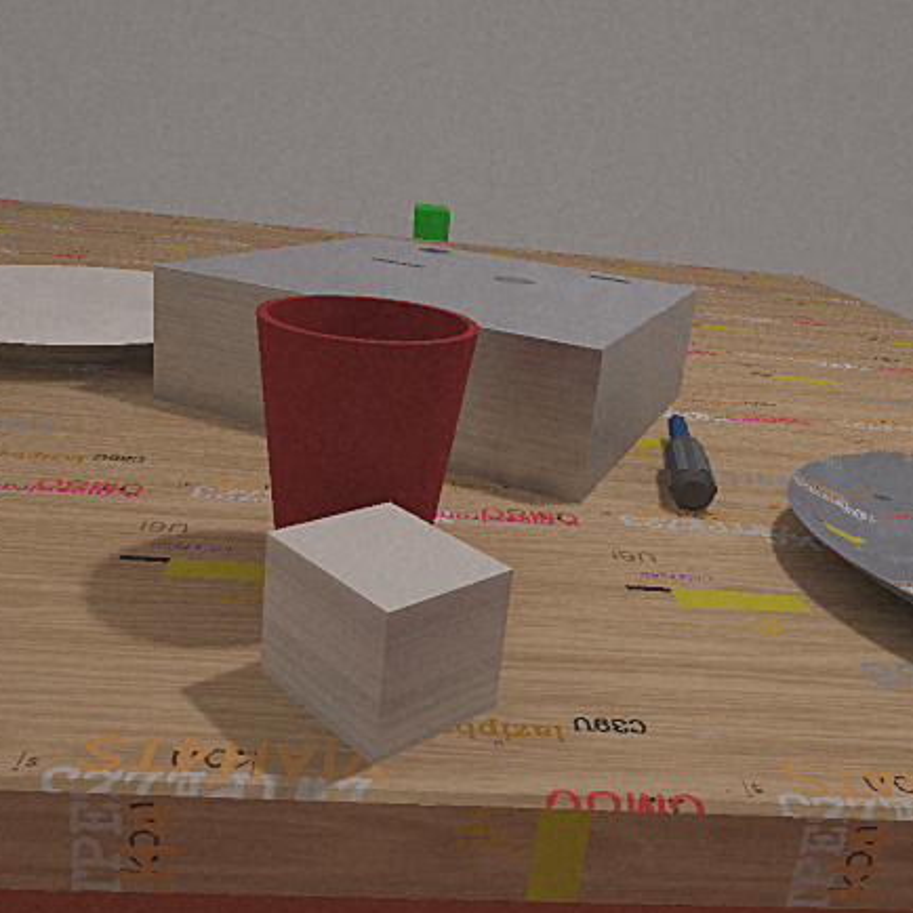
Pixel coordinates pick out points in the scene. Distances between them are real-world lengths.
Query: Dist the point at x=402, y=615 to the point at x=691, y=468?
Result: 20.8cm
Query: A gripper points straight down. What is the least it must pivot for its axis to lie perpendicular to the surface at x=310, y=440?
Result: 83 deg
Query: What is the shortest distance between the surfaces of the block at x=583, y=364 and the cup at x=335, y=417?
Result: 7.0cm
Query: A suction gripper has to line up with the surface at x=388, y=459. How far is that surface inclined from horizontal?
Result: 83 deg
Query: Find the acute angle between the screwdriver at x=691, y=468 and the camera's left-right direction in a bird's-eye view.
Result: 81 deg
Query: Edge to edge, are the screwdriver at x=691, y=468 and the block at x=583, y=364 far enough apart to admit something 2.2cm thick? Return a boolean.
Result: false
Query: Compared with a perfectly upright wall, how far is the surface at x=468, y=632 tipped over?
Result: 0 deg
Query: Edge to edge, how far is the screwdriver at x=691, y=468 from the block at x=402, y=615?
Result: 15.8cm
